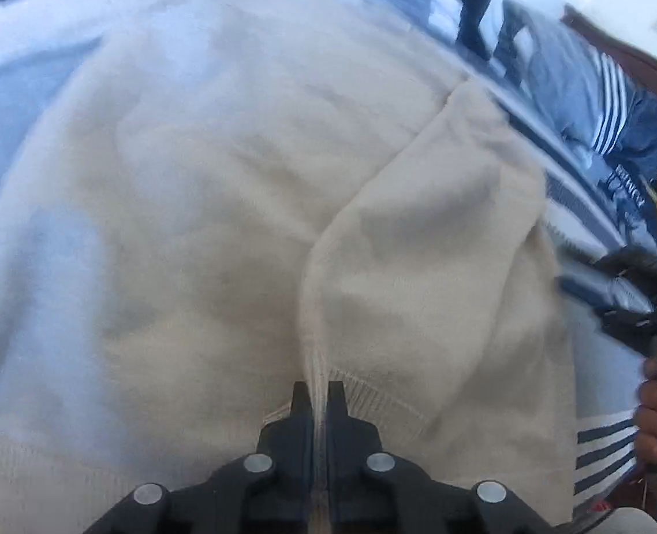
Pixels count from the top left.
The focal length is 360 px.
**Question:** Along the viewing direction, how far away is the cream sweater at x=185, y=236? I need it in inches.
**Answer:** 7.0

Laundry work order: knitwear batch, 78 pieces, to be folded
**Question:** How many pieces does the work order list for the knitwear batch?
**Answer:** The work order lists 78 pieces.

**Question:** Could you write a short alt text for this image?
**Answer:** Black gripper jaws hold a fold of a cream knit garment.

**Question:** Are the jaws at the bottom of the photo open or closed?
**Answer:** Closed on the fabric

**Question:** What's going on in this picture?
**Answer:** A black gripper is pinching a fold of cream knit fabric spread over a blue and white striped cloth, with another black tool and part of a hand at the right edge.

